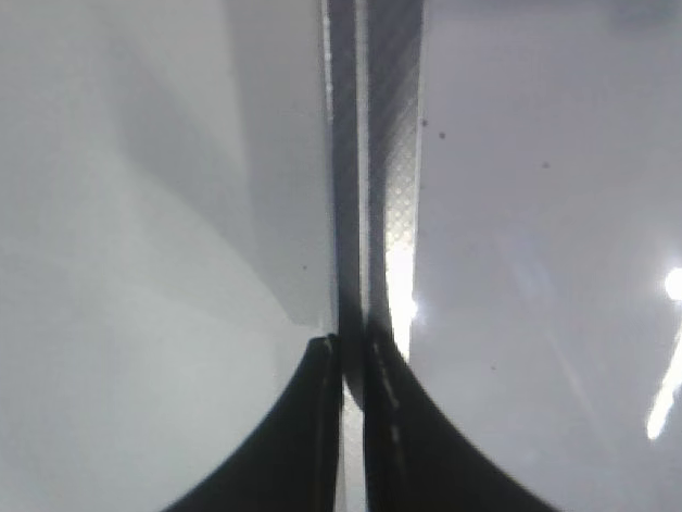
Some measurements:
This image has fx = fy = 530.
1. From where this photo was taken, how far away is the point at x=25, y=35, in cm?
about 10.0 centimetres
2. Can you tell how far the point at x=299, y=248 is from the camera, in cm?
about 12.1 centimetres
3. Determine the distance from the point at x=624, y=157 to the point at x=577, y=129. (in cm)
about 1.2 centimetres
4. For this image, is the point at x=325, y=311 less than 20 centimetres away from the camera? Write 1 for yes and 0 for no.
1
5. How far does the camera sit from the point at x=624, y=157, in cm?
about 10.5 centimetres
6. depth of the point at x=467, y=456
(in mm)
about 75 millimetres
